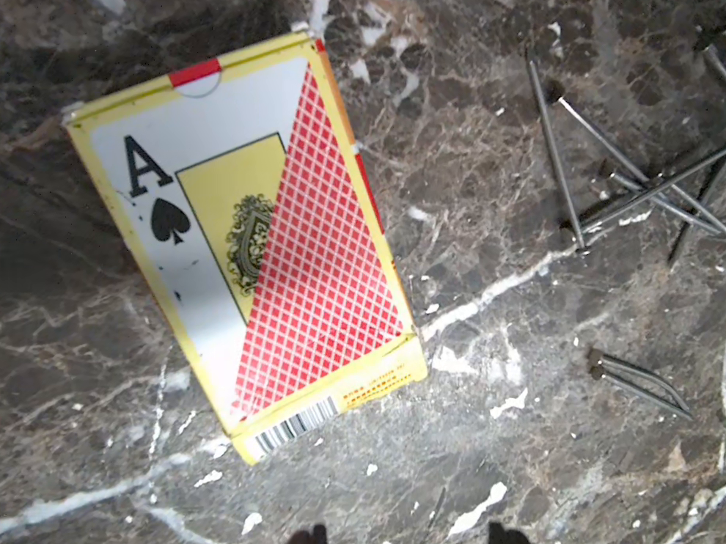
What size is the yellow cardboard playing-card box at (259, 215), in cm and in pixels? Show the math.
Real size ≈ 10.2 cm
Endpoints: (185, 69), (356, 406)
Size in pixels = √((356 − 185)² + (406 − 69)²) = 378 px
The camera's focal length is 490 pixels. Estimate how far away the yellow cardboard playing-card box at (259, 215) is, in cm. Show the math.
Depth = focal length × real size / size in pixels = 490 × 10.2 / 378 = 13.2 cm
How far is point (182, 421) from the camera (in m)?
0.159
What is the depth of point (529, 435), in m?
0.212
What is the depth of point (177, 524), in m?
0.165
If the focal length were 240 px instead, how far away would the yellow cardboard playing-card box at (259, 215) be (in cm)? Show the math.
Depth = focal length × real size / size in pixels = 240 × 10.2 / 378 = 6.5 cm
